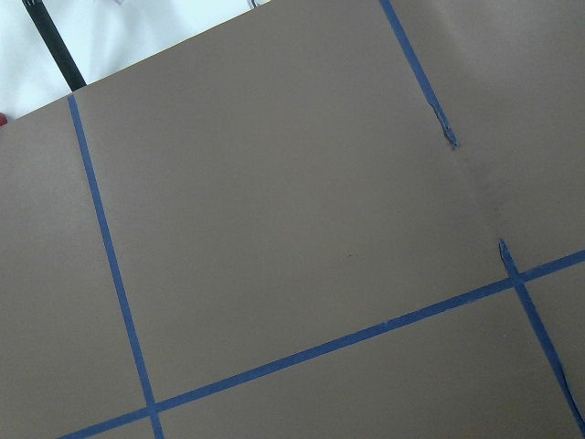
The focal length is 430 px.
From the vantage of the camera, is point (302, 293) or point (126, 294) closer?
point (302, 293)

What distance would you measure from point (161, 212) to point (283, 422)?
0.874 feet

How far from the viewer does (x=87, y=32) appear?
26.15 inches

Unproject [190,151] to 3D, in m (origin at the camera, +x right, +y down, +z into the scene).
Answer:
(-0.120, -0.083, 0.501)

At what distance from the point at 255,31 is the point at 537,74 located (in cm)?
31.7

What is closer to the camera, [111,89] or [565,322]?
[565,322]

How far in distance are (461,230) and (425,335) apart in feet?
0.368

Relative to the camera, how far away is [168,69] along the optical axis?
523mm

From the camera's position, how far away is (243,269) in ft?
1.534

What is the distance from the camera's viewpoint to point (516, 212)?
426 mm

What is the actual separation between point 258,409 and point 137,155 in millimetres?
322

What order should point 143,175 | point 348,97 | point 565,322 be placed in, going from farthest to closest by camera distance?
point 143,175 > point 348,97 > point 565,322

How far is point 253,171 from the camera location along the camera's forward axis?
48.3cm

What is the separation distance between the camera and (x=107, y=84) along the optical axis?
0.536 metres

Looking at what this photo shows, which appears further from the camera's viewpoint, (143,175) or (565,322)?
(143,175)

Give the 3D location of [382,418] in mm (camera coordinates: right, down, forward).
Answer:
(88, 194, 419)

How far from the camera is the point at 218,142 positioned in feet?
1.629

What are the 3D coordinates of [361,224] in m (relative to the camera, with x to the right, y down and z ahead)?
(0.073, 0.003, 0.452)

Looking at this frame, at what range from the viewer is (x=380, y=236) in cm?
44.7

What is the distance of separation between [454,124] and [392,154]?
0.071 meters

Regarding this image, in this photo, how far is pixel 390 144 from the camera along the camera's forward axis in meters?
0.459

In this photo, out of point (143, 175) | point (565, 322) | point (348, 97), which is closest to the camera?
point (565, 322)

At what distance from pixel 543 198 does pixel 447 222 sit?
0.095 m
